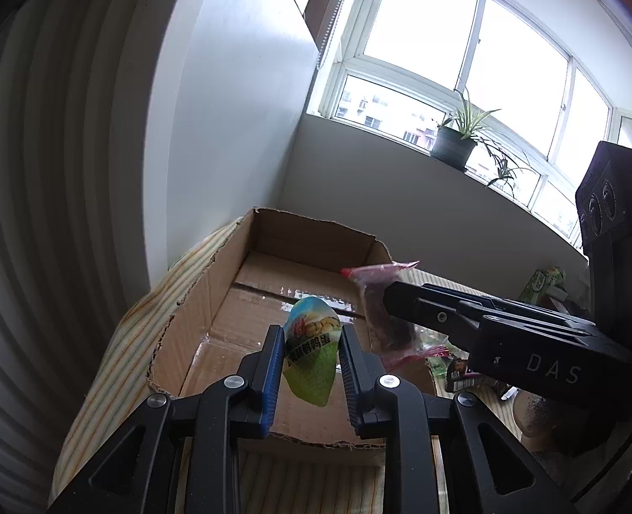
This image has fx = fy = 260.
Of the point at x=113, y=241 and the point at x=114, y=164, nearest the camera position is the point at x=114, y=164.
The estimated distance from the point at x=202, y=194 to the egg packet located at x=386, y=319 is 243 millimeters.
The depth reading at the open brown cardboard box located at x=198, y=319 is 177 millimeters.
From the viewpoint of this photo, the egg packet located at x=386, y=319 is 143 millimeters away.
